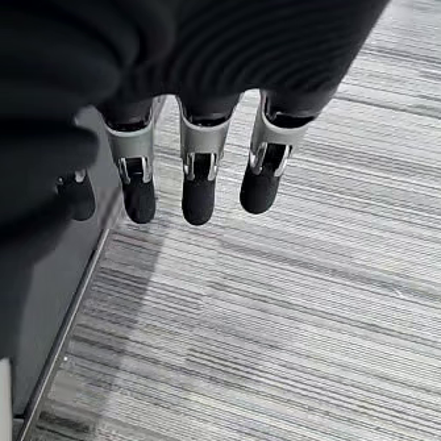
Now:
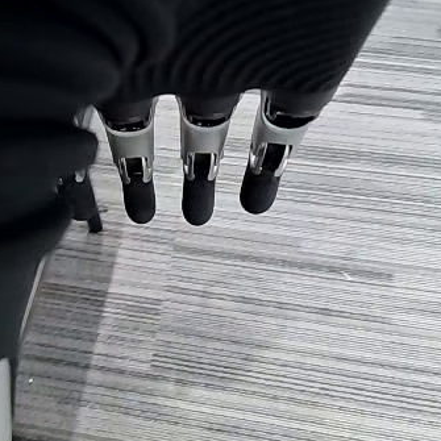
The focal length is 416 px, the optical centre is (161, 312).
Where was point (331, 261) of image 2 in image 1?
[384, 276]
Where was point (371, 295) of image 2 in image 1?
[423, 316]
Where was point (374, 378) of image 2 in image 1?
[417, 403]
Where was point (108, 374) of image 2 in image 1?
[142, 362]
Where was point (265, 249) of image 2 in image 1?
[316, 256]
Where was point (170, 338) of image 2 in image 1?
[208, 335]
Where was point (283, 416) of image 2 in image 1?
[317, 429]
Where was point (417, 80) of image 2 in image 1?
out of view
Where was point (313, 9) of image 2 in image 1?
on the gripper
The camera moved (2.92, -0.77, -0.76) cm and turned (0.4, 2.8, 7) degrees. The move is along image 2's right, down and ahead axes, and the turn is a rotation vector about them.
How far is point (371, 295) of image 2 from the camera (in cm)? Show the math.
Match in image 1: (423, 316)
Lens distortion: small
Without the rotation = (423, 316) rotated by (-0.4, -2.8, -7) degrees = (394, 289)
Parallax in x = 394 - 371 = 23 px
Pixels from centre = 394 - 161 = 233 px
Depth = (focal length * move right - pixels from centre * move ahead) / parallax = (416 * 2.92 - 233 * (-0.76)) / 23 = (1214.72 - (-177.08)) / 23 = 1391.8 / 23 = 60.5 cm
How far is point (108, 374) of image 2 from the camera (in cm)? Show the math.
Match in image 1: (142, 362)
Lens distortion: small
Without the rotation = (142, 362) rotated by (-0.4, -2.8, -7) degrees = (128, 368)
Parallax in x = 128 - 108 = 20 px
Pixels from centre = 128 - 161 = -33 px
Depth = (focal length * move right - pixels from centre * move ahead) / parallax = (416 * 2.92 - (-33) * (-0.76)) / 20 = (1214.72 - 25.08) / 20 = 1189.64 / 20 = 59.5 cm
